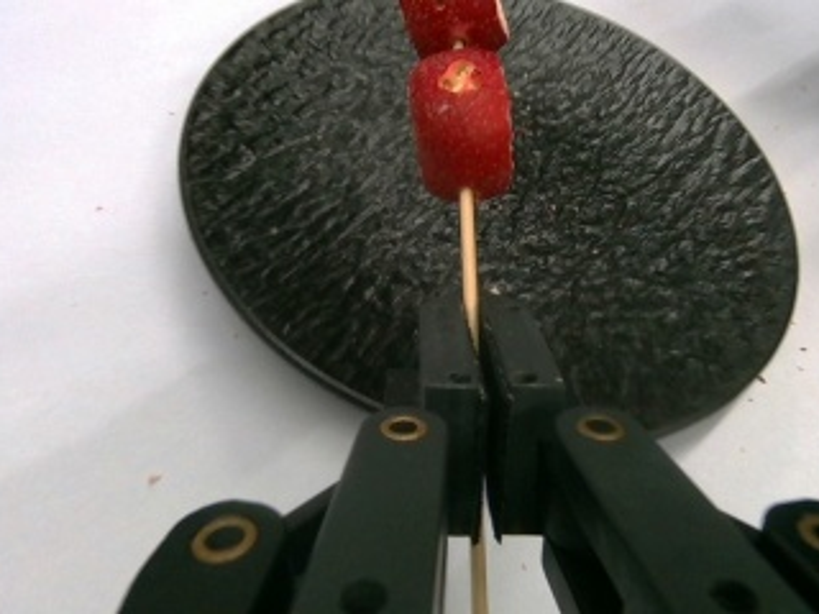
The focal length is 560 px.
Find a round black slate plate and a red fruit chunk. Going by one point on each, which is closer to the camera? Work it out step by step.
Round black slate plate: at (641, 241), depth ≈ 19.3 cm
Red fruit chunk: at (459, 95), depth ≈ 9.8 cm
Compare the depths: 9.8 < 19.3
Closer to the camera: red fruit chunk
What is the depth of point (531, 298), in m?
0.175
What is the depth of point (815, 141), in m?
0.258
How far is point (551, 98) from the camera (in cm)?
22.7
